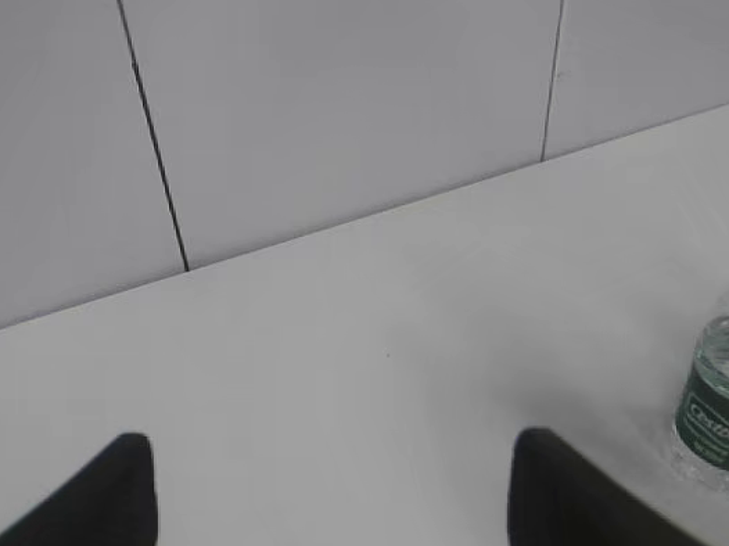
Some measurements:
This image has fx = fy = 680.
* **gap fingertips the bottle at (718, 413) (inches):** 13.6
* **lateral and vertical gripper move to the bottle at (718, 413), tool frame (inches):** right: 8.6, down: 5.1
